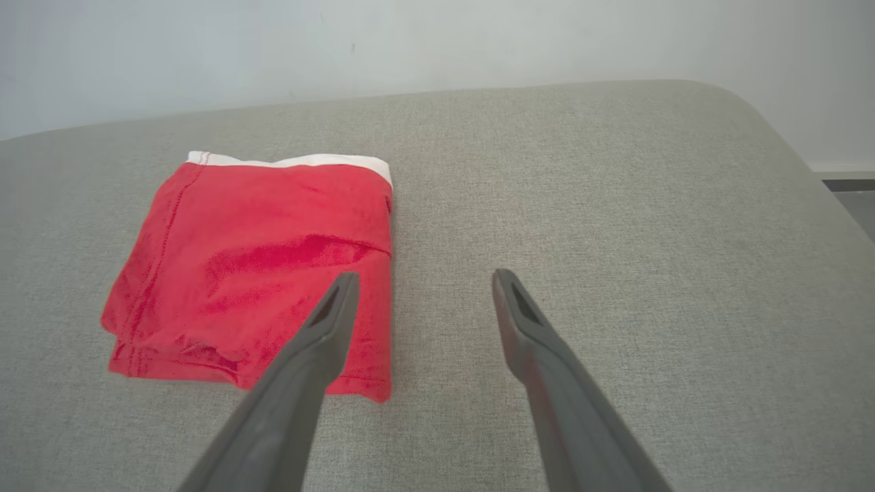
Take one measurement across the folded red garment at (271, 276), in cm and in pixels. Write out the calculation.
Real size ≈ 17.0 cm
Edge pixels: (120, 271), (390, 280)
Size in pixels = √((390 - 120)² + (280 - 271)²) = 270 px
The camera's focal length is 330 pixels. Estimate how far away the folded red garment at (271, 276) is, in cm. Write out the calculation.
Distance from the camera = focal length × real size / size in pixels = 330 × 17.0 / 270 = 20.8 cm
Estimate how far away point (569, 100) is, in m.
0.347
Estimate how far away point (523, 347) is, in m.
0.082
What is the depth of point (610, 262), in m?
0.232
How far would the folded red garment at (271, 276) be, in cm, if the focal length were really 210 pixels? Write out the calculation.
Distance from the camera = focal length × real size / size in pixels = 210 × 17.0 / 270 = 13.2 cm
